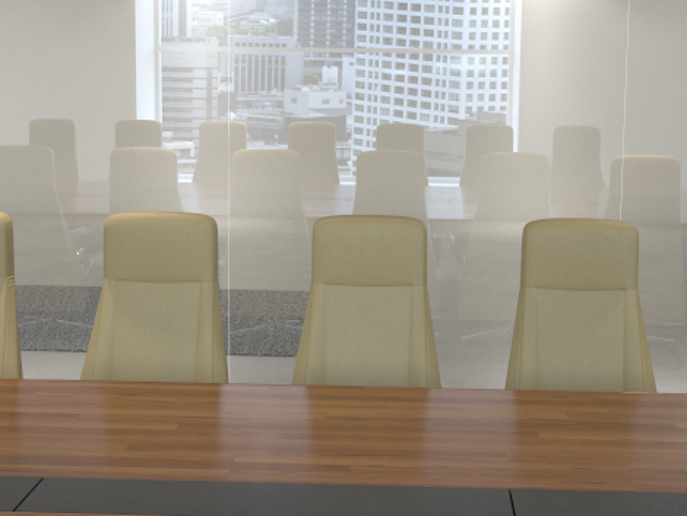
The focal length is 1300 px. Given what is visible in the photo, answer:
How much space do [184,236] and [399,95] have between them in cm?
200

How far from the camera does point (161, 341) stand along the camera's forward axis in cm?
490

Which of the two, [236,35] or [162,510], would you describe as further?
[236,35]

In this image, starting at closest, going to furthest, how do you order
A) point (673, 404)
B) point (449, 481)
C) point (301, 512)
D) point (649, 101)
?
point (301, 512)
point (449, 481)
point (673, 404)
point (649, 101)

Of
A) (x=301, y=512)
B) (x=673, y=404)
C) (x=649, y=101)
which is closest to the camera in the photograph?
(x=301, y=512)

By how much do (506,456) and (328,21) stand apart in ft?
11.2

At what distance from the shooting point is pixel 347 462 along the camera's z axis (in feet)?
11.7

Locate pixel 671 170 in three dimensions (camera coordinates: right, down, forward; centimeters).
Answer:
(166, -44, 651)

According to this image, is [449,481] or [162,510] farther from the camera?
[449,481]

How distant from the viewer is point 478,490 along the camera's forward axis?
3.35 meters

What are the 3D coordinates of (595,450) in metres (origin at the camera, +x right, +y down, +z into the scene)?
(0.72, 0.55, 3.69)

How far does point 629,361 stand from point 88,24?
11.0 feet

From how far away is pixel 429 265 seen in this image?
21.8ft

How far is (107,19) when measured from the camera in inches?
258

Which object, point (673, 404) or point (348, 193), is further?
point (348, 193)

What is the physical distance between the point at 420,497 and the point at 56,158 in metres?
3.95

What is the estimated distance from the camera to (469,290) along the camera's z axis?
6.67 m

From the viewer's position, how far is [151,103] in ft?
21.7

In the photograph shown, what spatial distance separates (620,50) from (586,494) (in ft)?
11.8

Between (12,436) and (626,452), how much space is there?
5.80ft

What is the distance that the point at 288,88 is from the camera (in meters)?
6.56

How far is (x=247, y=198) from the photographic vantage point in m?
6.66

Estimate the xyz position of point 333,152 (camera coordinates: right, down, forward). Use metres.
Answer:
(-0.05, -0.54, 6.60)
